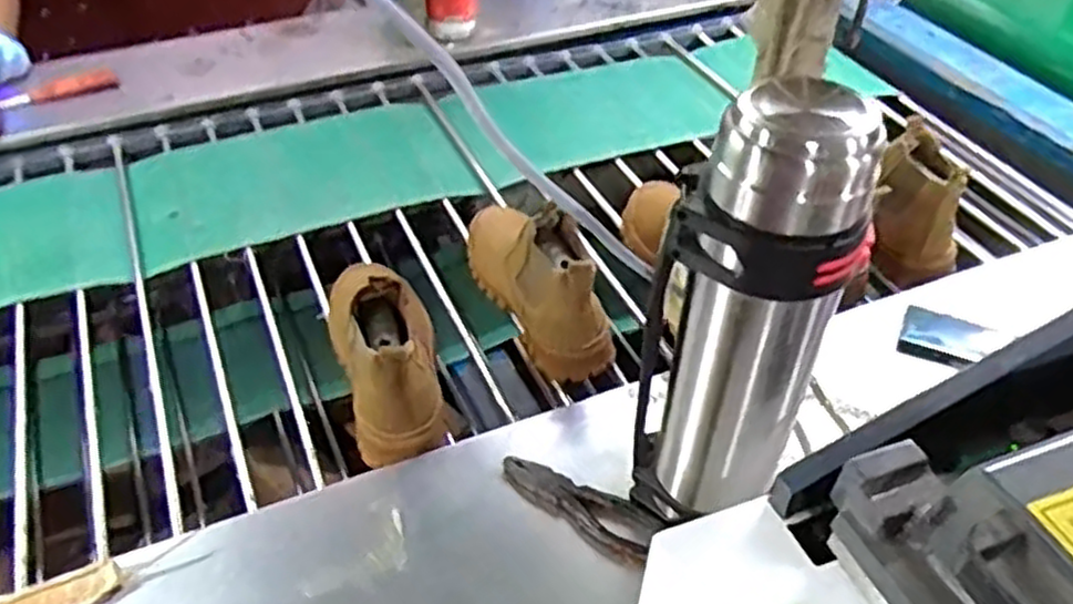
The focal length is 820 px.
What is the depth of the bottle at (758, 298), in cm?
63.3
